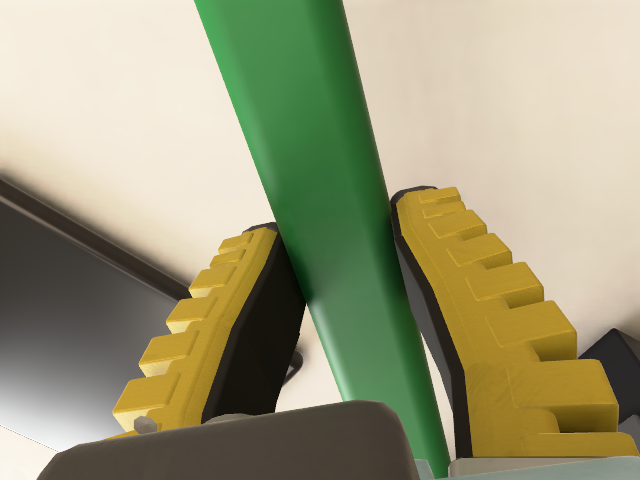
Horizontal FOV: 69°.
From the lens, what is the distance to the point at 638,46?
0.203 m

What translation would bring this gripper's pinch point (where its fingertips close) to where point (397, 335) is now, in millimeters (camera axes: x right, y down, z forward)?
(16, 25, 1)

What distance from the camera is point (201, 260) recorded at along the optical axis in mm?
276

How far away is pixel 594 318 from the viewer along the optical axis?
276mm

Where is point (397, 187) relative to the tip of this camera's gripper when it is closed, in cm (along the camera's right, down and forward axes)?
(3.3, -3.2, 10.1)

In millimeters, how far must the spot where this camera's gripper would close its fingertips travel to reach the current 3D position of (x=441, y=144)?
115

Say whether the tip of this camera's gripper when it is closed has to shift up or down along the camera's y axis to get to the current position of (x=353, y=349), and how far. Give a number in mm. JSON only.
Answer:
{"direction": "down", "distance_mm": 30}

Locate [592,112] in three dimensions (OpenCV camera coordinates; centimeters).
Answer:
(12.8, -6.0, 21.8)

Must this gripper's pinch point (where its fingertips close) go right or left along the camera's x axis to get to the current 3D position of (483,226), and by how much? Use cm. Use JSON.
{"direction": "right", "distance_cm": 3.0}

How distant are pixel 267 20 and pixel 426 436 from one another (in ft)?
0.470

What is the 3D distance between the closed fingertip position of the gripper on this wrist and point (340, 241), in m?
0.015

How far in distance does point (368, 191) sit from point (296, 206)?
20mm

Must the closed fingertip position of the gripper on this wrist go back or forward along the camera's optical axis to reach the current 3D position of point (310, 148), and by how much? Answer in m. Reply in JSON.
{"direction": "back", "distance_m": 0.027}

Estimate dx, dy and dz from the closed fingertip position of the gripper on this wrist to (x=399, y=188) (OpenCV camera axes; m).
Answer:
(0.034, -0.032, 0.102)

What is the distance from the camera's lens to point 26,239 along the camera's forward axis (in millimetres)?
259

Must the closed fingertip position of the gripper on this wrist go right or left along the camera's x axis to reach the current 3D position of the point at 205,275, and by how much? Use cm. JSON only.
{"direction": "left", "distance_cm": 3.8}

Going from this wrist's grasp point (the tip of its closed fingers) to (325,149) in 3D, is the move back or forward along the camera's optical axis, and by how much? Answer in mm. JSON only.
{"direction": "back", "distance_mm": 27}

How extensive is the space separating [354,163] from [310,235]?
2.4cm

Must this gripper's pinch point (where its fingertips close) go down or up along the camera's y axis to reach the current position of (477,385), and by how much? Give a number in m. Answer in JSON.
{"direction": "down", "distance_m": 0.018}

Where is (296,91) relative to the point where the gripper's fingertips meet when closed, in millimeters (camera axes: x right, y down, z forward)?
(-13, -39, -34)
